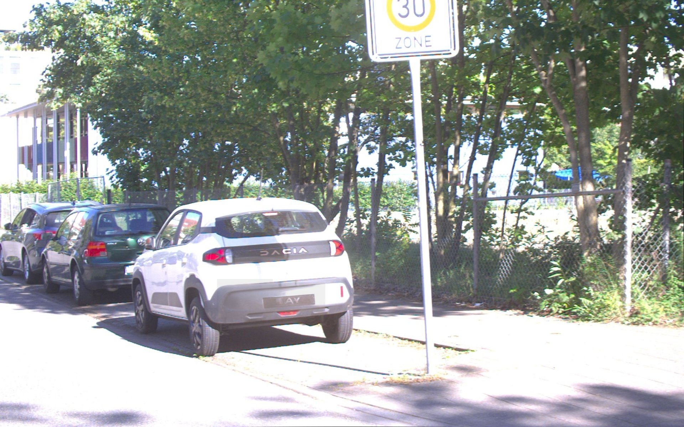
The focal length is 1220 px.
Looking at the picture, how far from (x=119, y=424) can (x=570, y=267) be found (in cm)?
618

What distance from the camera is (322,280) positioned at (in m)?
11.6

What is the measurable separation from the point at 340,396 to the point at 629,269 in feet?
15.9

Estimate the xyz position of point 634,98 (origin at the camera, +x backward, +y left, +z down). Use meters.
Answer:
(-14.60, -3.53, -1.32)

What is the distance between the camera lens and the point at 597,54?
1345 cm

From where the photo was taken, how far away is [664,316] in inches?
455

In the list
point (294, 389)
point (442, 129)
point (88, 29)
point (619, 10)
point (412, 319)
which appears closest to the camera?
point (294, 389)

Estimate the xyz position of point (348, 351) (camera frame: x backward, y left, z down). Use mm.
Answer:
(-11717, -84, 1357)

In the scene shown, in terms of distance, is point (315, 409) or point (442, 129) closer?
point (315, 409)

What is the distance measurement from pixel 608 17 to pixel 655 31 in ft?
4.08

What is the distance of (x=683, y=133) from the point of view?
13.3 meters

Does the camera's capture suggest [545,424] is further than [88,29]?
No

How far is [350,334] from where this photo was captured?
1204 cm

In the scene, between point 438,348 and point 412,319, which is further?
point 412,319

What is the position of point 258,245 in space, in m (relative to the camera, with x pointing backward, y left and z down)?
(-11.46, 0.76, 0.34)

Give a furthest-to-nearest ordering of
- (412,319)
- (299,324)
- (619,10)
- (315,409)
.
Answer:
(412,319) → (299,324) → (619,10) → (315,409)

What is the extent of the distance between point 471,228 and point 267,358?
285 inches

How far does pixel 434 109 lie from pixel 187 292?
8221mm

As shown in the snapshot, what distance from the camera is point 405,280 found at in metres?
17.3

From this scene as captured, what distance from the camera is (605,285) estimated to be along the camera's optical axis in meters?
12.4

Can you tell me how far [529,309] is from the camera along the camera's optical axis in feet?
44.6

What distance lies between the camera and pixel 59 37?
29943 mm

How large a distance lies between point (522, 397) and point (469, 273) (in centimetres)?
902
